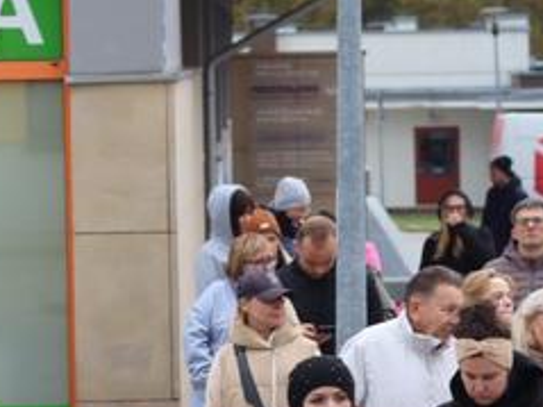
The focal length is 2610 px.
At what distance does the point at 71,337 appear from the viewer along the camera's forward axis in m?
16.3

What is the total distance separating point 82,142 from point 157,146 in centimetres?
47

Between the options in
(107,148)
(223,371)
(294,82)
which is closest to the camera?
(223,371)

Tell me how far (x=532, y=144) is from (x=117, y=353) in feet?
99.8

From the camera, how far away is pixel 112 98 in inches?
638

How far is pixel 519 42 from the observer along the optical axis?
7157 centimetres

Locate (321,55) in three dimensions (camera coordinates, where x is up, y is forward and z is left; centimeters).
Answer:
(147, 2607, -50)

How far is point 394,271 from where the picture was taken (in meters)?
24.1

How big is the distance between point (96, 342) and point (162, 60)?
1.81m

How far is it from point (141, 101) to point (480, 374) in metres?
7.92

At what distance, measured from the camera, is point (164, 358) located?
638 inches

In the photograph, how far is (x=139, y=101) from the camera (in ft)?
53.2

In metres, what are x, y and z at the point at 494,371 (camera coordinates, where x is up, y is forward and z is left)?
(-0.55, 8.52, -0.73)

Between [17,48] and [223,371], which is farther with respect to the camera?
[17,48]

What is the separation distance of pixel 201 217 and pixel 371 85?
50.2 metres

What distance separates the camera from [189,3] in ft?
79.1

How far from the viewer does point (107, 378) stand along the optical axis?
16.1m

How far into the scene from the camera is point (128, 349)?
53.0ft

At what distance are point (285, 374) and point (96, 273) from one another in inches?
255

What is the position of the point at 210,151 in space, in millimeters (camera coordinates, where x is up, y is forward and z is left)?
(495, 24798, 582)

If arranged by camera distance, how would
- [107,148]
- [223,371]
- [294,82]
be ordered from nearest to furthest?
[223,371], [107,148], [294,82]

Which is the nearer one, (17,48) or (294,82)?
(17,48)
